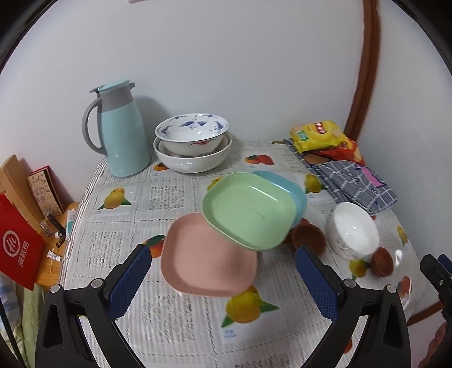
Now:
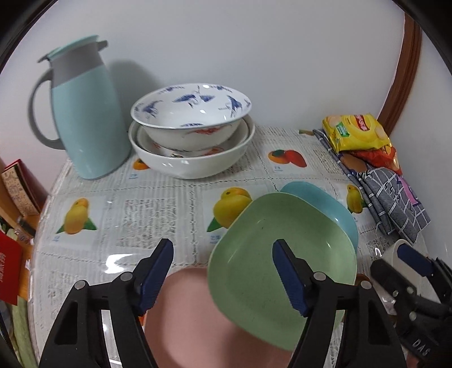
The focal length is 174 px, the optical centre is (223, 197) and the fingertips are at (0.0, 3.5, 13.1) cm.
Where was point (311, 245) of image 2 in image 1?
[263, 199]
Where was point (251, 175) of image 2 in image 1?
[231, 171]
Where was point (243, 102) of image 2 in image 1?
[224, 124]
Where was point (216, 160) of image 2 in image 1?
[208, 160]
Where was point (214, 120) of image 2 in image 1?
[206, 137]
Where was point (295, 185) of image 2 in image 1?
[258, 173]
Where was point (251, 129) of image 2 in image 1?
[229, 140]
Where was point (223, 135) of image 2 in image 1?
[212, 145]
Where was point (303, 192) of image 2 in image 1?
[261, 174]
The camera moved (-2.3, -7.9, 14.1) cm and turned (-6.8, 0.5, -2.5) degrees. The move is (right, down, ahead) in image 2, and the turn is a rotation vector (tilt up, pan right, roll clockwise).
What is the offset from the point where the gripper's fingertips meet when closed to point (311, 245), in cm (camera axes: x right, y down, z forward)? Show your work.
Same point in image 1: (263, 199)
Lens distortion: too large to triangulate
Depth by eye ~ 16.4 cm
Right of the camera ~ 9.4 cm
Down from the camera ~ 5.2 cm
From the fingertips = (right, down, depth) - fingertips = (9.4, 5.2, 16.4) - (0.0, 3.5, 13.1) = (9.4, 1.7, 3.3) cm
Between the fingers? no
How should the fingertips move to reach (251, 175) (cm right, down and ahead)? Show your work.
Same point in image 1: (231, 171)
Lens distortion: small
Corrected for the turn = (231, 171) rotated by (6.8, -0.5, 2.5) degrees = (231, 150)
Shift in y = 150 - 175 = -25 px
Pixels from centre = 150 - 197 = -47 px
Depth = (focal length * move down - pixels from centre * move ahead) / shift = (174 * (-7.9) - (-47) * 14.1) / (-25) = (-1374.6 - (-662.7)) / (-25) = -711.9 / (-25) = 28.5 cm
Right of the camera ~ 4.7 cm
Down from the camera ~ -3.5 cm
From the fingertips = (right, down, depth) - fingertips = (4.7, -3.5, 28.5) - (0.0, 3.5, 13.1) = (4.7, -7.0, 15.4) cm
Between the fingers? no
